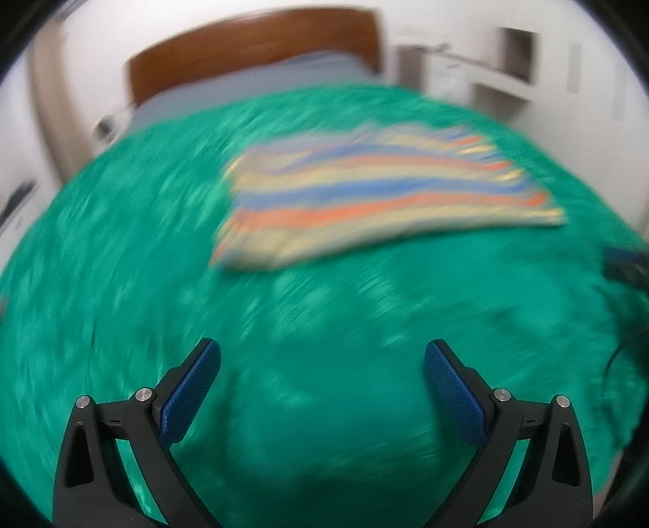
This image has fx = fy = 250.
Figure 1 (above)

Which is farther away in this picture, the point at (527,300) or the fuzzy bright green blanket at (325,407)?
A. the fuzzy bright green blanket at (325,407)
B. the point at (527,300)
B. the point at (527,300)
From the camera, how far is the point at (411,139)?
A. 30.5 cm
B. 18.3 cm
A. 30.5 cm
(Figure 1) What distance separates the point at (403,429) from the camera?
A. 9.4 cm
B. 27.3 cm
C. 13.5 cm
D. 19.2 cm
A. 9.4 cm
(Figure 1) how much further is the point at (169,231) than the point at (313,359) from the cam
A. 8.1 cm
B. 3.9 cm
A. 8.1 cm
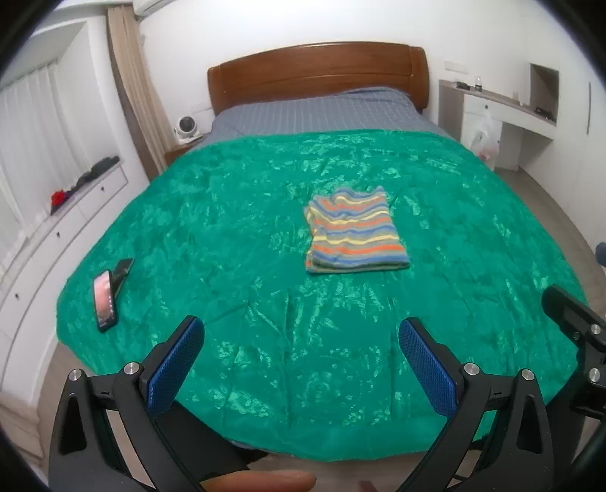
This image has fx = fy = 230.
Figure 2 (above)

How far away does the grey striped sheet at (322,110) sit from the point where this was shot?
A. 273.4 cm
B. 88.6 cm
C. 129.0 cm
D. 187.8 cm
C. 129.0 cm
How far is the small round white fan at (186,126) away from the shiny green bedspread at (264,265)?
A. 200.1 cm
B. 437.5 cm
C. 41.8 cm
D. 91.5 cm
A. 200.1 cm
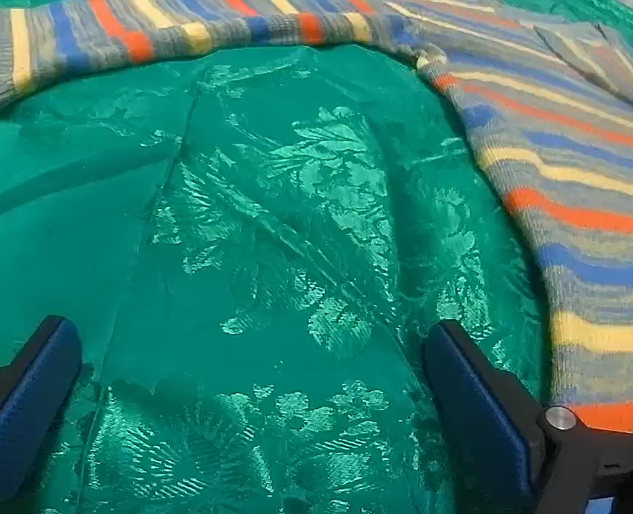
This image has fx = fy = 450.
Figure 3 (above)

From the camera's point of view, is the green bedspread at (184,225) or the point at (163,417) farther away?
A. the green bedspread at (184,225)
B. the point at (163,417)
A. the green bedspread at (184,225)
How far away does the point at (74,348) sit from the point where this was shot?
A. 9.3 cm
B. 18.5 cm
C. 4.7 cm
A. 9.3 cm
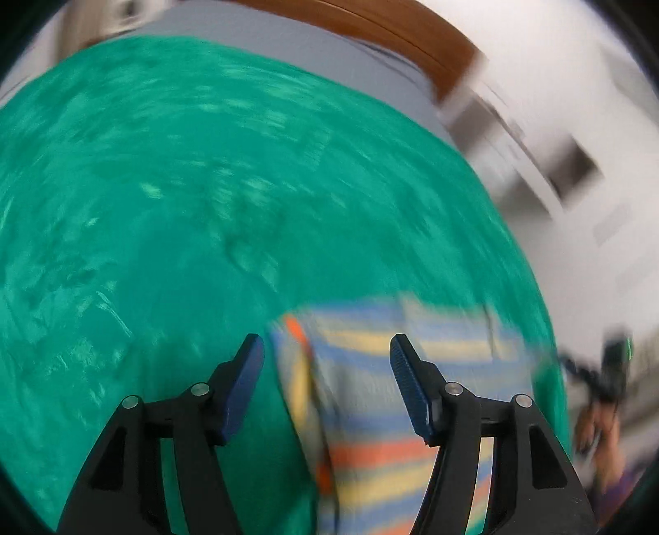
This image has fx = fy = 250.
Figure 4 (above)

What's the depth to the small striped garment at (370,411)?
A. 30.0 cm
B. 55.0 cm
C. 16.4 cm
C. 16.4 cm
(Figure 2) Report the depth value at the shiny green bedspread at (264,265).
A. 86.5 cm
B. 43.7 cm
B. 43.7 cm
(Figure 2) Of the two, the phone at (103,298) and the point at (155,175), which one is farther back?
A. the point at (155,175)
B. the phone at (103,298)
A. the point at (155,175)
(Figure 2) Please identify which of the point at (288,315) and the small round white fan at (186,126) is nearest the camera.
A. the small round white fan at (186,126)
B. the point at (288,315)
B. the point at (288,315)
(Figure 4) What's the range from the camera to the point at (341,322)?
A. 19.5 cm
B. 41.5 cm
A. 19.5 cm
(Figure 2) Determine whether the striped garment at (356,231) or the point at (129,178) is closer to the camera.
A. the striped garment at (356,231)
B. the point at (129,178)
A. the striped garment at (356,231)
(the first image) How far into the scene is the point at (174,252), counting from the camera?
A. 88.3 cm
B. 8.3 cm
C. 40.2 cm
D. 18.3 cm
D. 18.3 cm
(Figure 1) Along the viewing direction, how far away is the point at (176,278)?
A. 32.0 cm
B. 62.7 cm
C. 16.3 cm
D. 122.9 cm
C. 16.3 cm
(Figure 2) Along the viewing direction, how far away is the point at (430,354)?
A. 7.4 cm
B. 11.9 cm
A. 7.4 cm
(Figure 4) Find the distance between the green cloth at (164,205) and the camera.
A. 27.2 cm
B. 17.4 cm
B. 17.4 cm
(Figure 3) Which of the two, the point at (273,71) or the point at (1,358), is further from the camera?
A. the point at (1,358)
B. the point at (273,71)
B. the point at (273,71)
